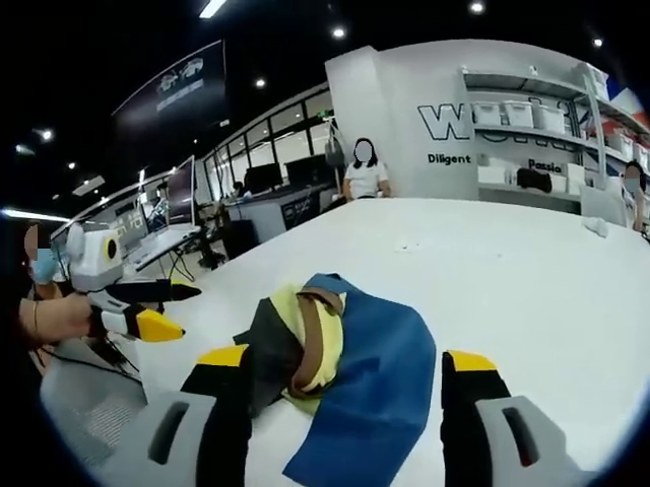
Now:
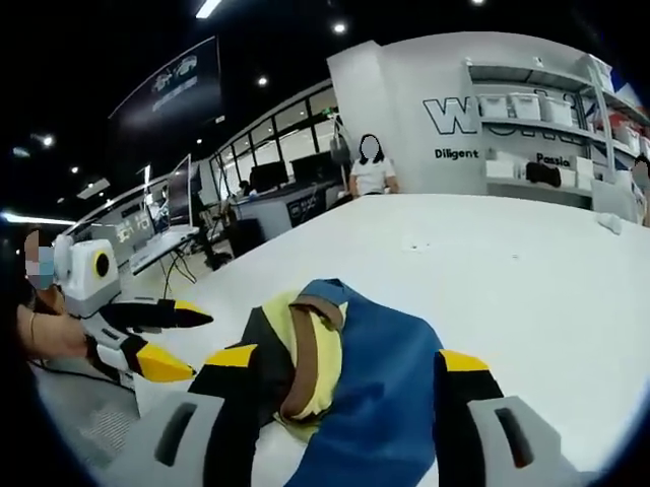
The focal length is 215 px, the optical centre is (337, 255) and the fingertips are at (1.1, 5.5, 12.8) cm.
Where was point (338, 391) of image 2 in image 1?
[341, 365]
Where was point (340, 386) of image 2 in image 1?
[343, 360]
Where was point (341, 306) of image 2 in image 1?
[341, 295]
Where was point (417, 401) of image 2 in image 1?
[409, 374]
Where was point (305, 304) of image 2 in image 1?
[310, 293]
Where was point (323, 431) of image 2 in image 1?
[329, 399]
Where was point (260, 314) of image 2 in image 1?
[268, 304]
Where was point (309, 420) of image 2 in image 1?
[315, 392]
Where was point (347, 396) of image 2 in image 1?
[349, 368]
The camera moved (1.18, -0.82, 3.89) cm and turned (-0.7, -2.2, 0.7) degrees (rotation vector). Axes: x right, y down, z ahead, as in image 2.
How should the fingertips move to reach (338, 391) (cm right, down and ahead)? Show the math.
Same point in image 1: (341, 365)
Lens distortion: too large to triangulate
Depth: about 15.3 cm
Right of the camera: about 0.1 cm
Down from the camera: about 11.3 cm
Offset = (right, down, depth) - fingertips = (0.1, 11.3, 15.3) - (1.1, 5.5, 12.8) = (-1.0, 5.8, 2.5) cm
Between the fingers? no
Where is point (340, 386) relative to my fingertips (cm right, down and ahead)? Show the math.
Same point in image 1: (343, 360)
Lens distortion: too large to triangulate
Depth: about 15.6 cm
Right of the camera: about 0.3 cm
Down from the camera: about 11.0 cm
Offset = (right, down, depth) - fingertips = (0.3, 11.0, 15.6) - (1.1, 5.5, 12.8) = (-0.8, 5.5, 2.8) cm
Between the fingers? no
